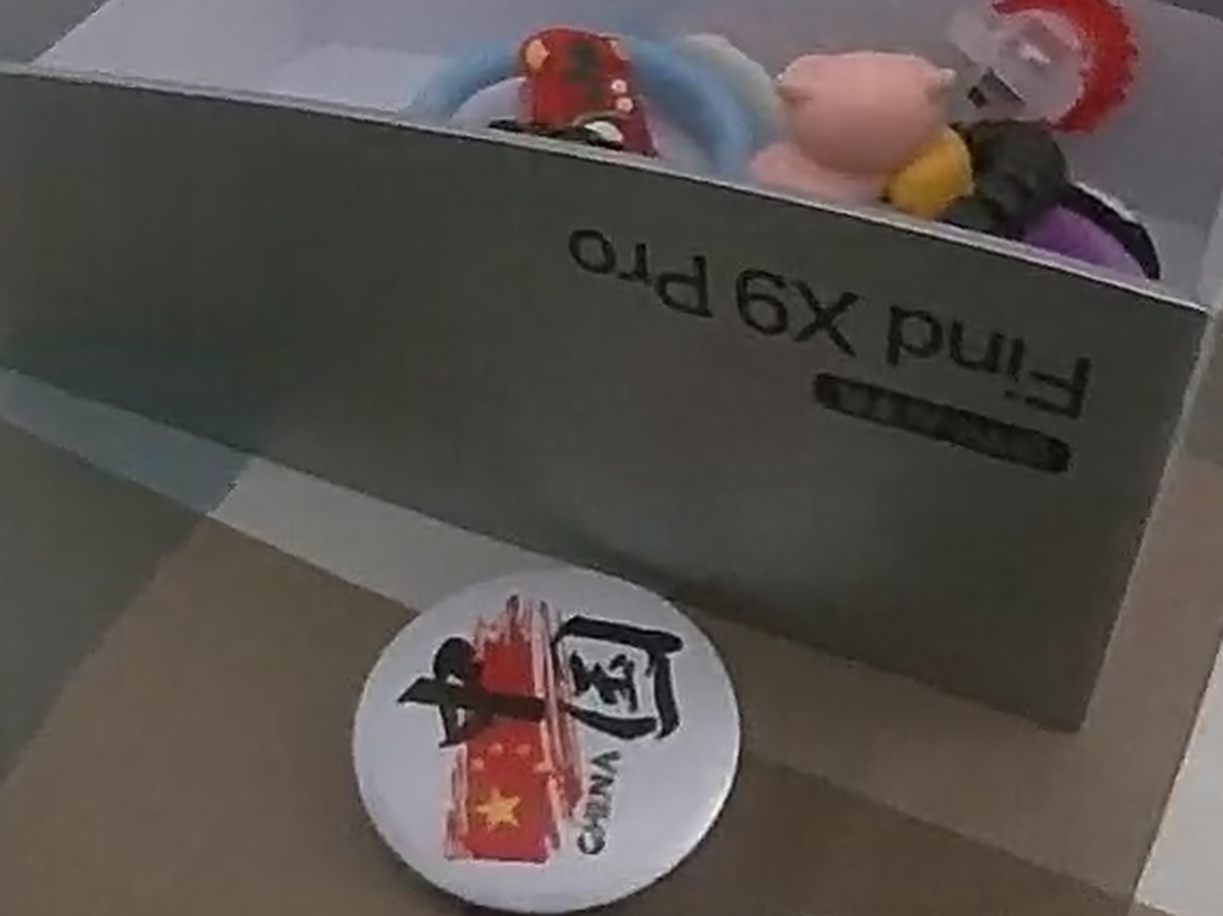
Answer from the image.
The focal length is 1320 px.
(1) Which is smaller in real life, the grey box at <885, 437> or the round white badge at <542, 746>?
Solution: the round white badge
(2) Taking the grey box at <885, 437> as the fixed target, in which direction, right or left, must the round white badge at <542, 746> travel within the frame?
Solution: right
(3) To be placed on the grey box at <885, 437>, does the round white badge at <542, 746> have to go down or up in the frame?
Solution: up
